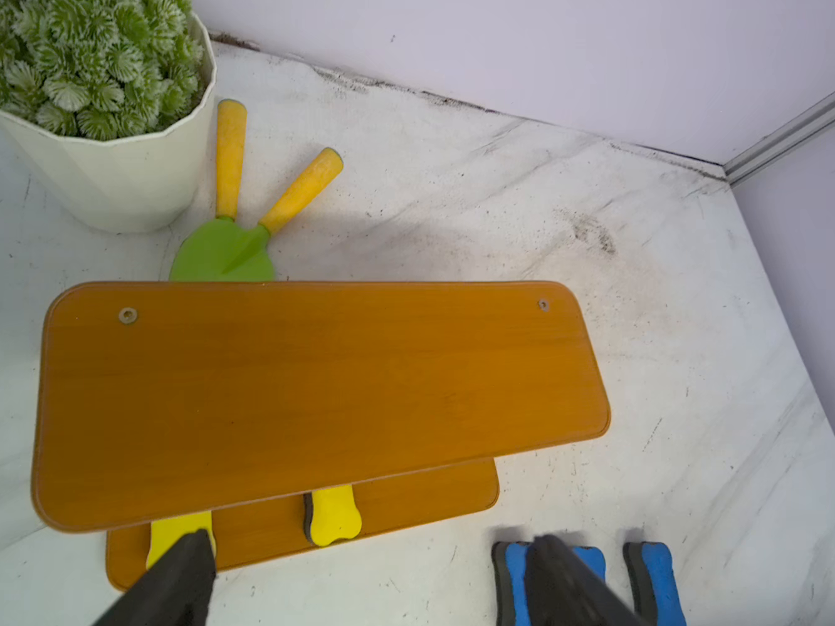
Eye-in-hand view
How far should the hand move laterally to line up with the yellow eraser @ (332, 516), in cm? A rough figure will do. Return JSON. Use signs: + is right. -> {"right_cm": -3}
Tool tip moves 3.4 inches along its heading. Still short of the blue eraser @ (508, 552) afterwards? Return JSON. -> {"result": true}
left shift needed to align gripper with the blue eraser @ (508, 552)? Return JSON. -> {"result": false}
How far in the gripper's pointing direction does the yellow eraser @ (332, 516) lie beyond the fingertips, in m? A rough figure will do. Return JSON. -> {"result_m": 0.14}
